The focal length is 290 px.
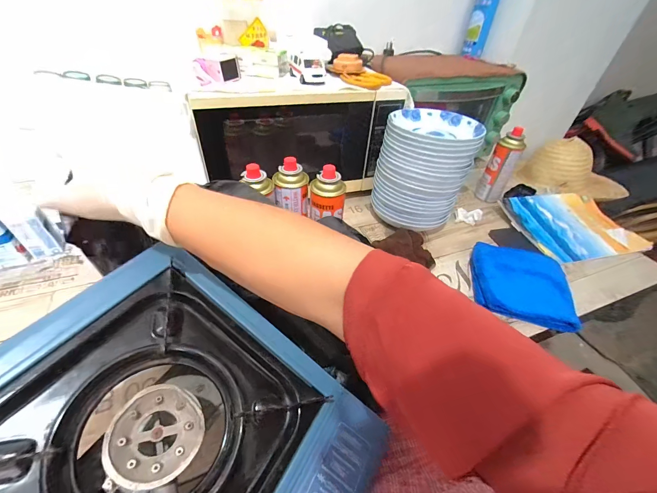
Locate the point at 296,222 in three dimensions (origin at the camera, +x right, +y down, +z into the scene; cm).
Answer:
(-2.6, -2.0, 23.7)

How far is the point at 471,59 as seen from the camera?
3.000ft

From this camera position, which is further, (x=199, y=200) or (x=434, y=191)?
(x=434, y=191)

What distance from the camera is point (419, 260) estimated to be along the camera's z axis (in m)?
0.595

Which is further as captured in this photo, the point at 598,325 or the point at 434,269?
the point at 598,325

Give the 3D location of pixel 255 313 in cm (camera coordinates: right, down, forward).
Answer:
(-7.9, 7.3, 31.8)

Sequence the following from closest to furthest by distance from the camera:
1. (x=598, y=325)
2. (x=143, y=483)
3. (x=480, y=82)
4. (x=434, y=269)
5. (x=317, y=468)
(x=143, y=483) → (x=317, y=468) → (x=434, y=269) → (x=480, y=82) → (x=598, y=325)

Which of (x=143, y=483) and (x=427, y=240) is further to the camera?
(x=427, y=240)

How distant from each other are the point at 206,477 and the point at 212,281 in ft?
0.565

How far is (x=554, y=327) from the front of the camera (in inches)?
20.19

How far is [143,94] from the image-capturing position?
0.639m

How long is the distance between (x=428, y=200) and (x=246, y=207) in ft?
1.636

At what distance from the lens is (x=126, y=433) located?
22.5 cm

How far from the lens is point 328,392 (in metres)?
0.305

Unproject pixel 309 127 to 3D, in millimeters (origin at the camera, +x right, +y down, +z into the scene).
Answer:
(-48, -298, 733)

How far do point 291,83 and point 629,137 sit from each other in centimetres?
142.0

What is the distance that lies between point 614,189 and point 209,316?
1278 mm

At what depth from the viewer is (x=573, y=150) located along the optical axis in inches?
35.73

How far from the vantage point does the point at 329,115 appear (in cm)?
70.8

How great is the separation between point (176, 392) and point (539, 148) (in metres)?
1.245

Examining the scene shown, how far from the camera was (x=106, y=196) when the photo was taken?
245mm

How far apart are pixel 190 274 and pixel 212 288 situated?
0.090 feet

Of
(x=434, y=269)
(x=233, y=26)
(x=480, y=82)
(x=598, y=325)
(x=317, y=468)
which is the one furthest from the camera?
(x=598, y=325)
